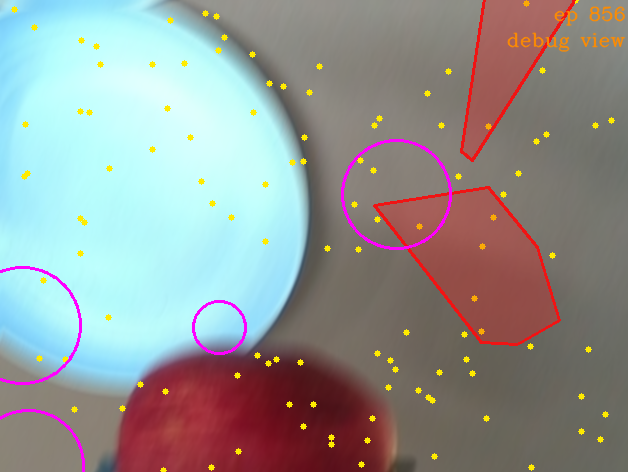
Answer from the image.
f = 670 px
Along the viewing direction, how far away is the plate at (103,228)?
34.8 cm.
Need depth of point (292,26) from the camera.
31.1 cm.
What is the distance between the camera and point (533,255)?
33.9 cm.
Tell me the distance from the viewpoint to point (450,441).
38.1 cm.
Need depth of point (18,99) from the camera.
32.7 cm.
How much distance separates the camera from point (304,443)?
13.4 cm.
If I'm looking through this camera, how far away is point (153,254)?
35.0 cm.
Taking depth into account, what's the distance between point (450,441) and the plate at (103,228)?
22.6 cm.
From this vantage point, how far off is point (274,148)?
31.7 cm.
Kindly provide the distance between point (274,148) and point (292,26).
5.5 cm.
